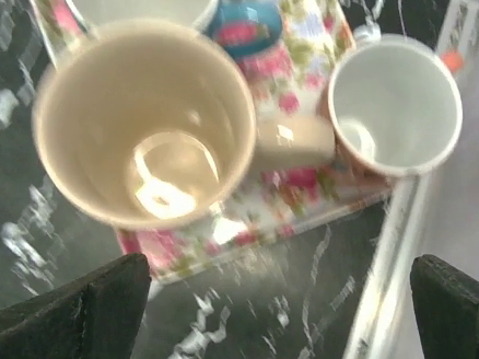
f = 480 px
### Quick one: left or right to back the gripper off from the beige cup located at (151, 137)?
Right

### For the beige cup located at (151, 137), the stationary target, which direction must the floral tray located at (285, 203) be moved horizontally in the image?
Left

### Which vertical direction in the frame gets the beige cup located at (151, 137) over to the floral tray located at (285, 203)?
Down

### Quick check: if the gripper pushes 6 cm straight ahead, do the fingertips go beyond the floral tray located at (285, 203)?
Nope

